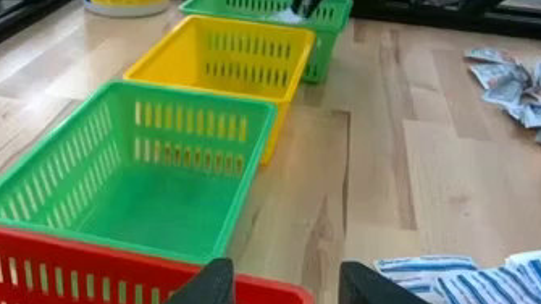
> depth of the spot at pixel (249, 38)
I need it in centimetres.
46.8 centimetres.
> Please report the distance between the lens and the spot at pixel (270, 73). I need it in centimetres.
47.9 centimetres.
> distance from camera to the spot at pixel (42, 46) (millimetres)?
567 millimetres.
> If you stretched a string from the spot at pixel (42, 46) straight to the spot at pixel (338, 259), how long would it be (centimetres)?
42.2 centimetres.
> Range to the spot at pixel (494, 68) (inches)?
23.2 inches.
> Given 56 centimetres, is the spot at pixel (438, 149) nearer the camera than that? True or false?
True.
